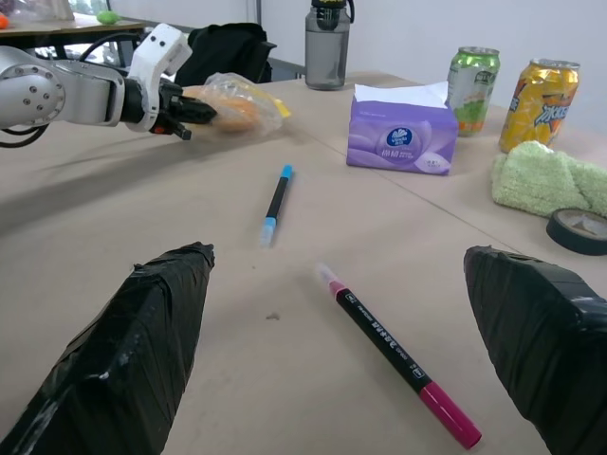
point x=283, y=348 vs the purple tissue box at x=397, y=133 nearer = Point x=283, y=348.
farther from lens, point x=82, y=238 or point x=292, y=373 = Point x=82, y=238.
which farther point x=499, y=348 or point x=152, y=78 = Point x=152, y=78.
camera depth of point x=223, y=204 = 36.4 centimeters.
